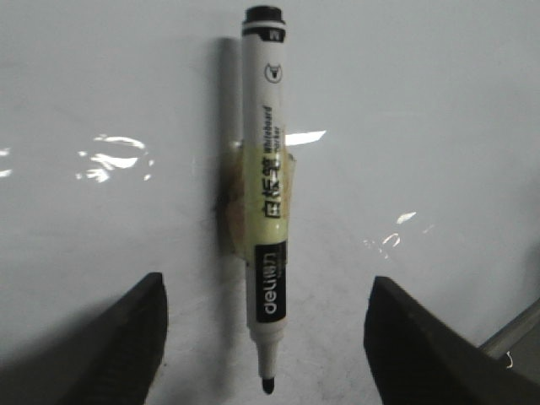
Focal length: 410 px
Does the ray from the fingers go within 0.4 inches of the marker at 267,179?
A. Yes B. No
B

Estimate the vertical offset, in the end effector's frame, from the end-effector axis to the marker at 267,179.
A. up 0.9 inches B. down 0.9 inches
A

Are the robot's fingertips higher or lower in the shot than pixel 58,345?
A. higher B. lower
A

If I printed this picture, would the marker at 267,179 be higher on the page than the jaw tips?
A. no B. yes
B

